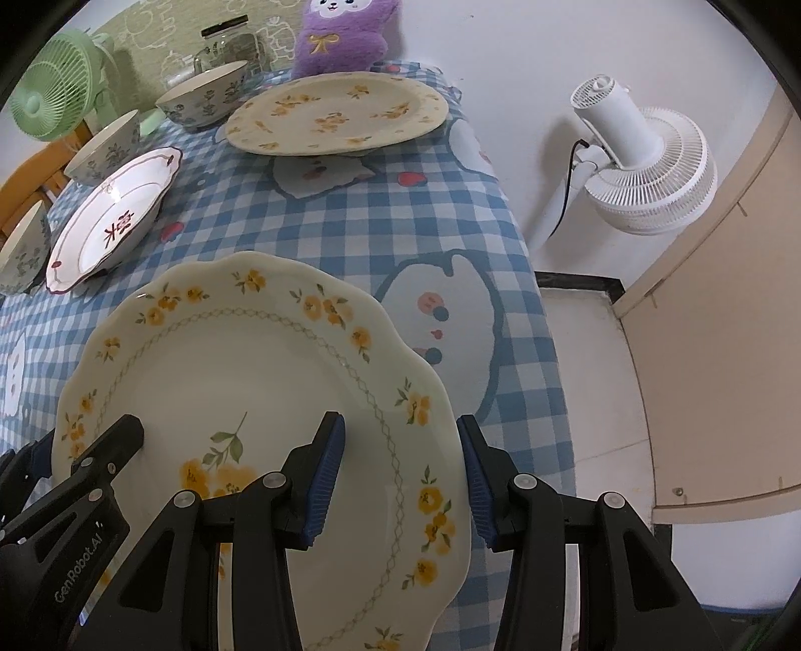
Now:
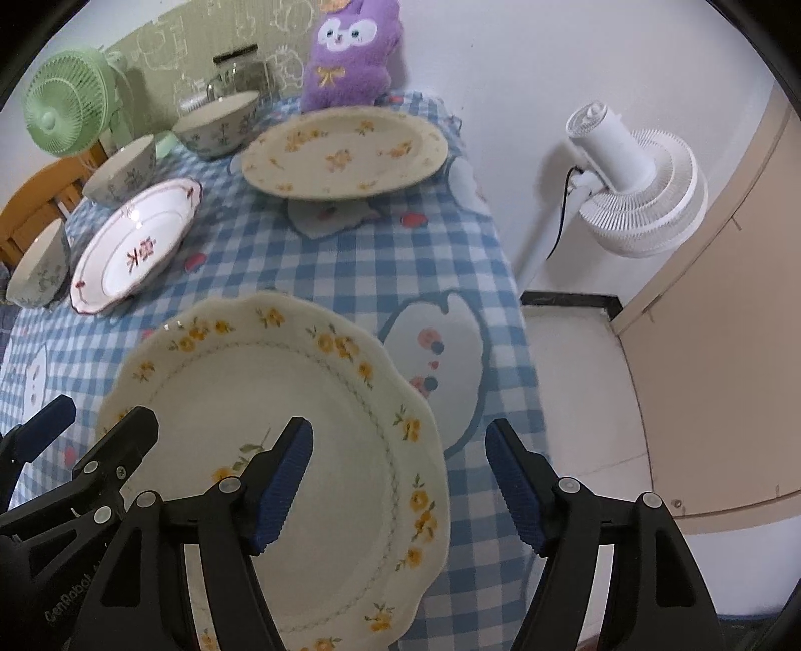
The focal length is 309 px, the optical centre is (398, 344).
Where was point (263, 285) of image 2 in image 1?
[242, 248]
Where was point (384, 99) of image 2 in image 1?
[380, 68]
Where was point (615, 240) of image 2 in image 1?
[622, 216]
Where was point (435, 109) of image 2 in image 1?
[434, 78]
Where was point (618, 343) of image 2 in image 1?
[619, 327]
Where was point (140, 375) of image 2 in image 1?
[105, 354]
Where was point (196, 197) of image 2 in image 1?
[175, 163]
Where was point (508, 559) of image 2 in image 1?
hidden
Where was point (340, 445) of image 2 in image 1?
hidden
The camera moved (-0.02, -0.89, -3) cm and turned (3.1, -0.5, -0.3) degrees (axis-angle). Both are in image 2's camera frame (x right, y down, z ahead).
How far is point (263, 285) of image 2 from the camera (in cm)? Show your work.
Same point in image 1: (242, 248)
Lens distortion: too large to triangulate
Estimated depth: about 20.7 cm
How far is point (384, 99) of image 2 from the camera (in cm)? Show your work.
Same point in image 1: (380, 68)
Lens distortion: too large to triangulate
Estimated depth: about 38.0 cm
